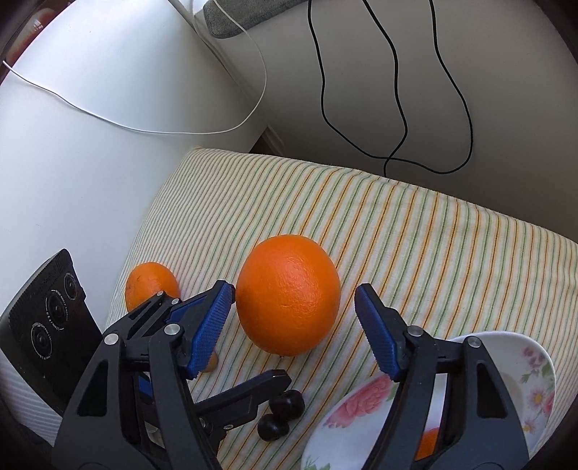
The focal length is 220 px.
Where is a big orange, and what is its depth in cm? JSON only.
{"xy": [288, 284], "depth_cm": 10.6}
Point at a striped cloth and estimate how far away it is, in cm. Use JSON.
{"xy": [458, 266], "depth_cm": 11.8}
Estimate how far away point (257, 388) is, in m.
0.08
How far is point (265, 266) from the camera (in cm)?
11.3
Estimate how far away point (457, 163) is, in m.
0.26
